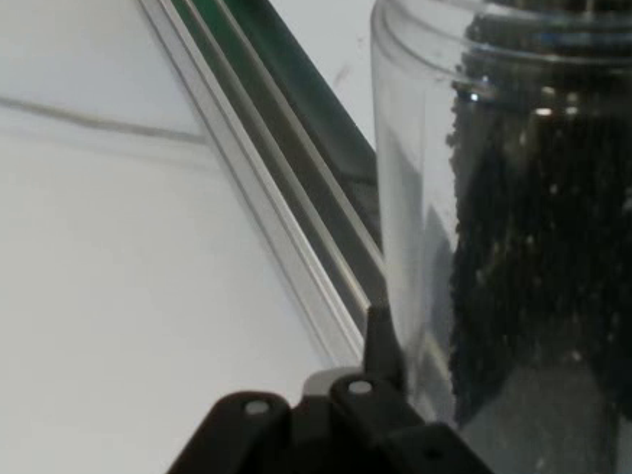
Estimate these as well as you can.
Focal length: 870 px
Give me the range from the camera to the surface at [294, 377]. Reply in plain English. Looks like 61.7 cm.
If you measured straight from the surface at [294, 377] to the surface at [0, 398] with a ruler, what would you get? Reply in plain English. Roughly 18.8 cm in a straight line.
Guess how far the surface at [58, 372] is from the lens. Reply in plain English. Estimated at 58.7 cm.
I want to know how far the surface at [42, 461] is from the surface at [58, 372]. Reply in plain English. About 6.4 cm, straight-line.
